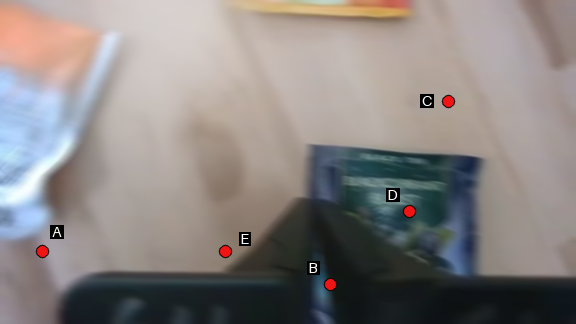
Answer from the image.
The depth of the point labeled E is 104 mm.
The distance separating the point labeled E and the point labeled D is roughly 70 mm.
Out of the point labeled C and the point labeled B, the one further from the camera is the point labeled C.
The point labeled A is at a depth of 96 mm.
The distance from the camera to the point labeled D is 110 mm.
